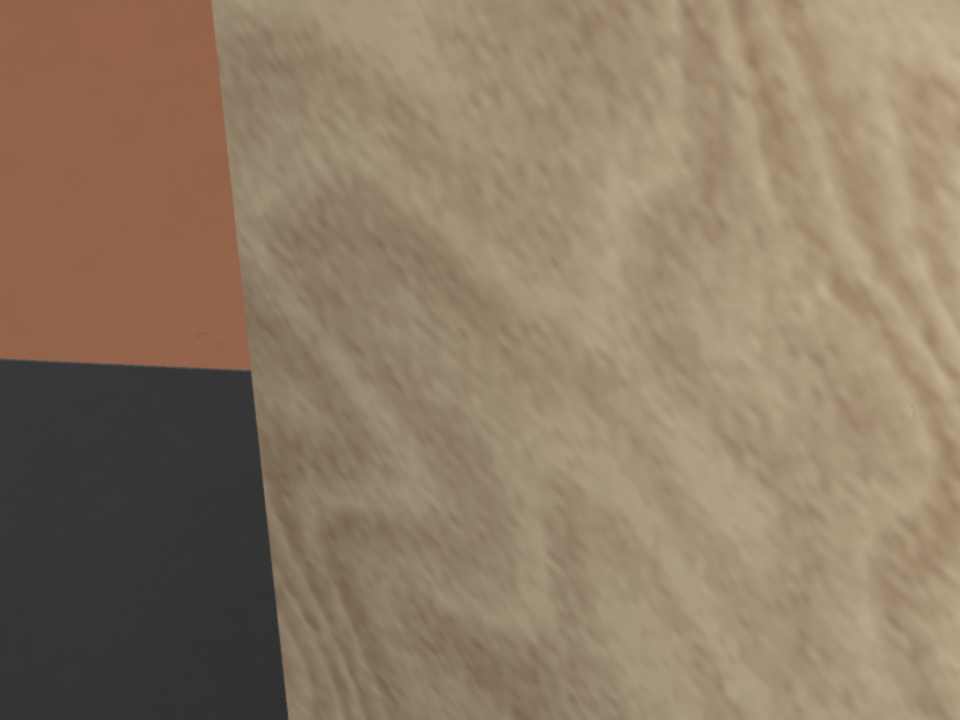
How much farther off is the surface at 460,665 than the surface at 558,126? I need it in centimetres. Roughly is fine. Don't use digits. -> Twelve centimetres
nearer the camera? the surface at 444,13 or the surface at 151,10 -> The surface at 444,13
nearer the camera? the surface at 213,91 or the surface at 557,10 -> The surface at 557,10
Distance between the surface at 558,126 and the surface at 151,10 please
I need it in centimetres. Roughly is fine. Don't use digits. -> One hundred fifty-four centimetres
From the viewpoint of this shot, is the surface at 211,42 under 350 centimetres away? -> Yes
